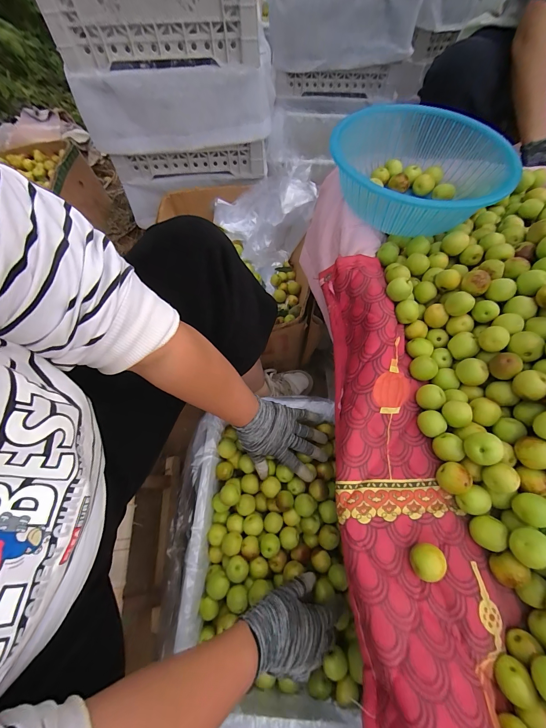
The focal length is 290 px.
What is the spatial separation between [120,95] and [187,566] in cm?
98.8

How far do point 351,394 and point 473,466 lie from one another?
0.153 metres

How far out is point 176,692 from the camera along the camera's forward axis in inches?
9.23

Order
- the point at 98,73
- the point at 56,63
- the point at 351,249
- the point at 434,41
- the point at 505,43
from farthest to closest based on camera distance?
1. the point at 56,63
2. the point at 434,41
3. the point at 98,73
4. the point at 505,43
5. the point at 351,249

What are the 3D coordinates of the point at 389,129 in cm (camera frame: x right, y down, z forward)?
(21.0, -42.1, 52.1)

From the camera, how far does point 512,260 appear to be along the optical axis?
1.288 feet

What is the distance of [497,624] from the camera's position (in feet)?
0.923

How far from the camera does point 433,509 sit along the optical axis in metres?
0.327

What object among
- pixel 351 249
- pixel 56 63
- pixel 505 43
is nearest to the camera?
pixel 351 249

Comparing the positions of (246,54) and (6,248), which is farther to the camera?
(246,54)

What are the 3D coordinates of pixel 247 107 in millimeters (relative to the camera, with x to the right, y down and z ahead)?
(-59, -592, 670)

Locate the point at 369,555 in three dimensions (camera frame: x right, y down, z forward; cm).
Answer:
(10.1, 20.2, 30.5)

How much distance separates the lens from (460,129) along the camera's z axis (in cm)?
47.9

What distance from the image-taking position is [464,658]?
0.262 metres

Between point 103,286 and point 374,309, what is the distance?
12.76 inches

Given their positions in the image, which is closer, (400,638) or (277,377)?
(400,638)

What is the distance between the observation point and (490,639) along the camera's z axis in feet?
0.904

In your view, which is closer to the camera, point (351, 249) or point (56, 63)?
point (351, 249)

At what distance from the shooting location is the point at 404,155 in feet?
1.850

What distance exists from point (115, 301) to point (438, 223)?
0.448m

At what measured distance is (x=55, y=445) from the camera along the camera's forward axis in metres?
0.185

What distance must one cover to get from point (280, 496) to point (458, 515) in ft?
0.823

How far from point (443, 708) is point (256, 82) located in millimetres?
1001
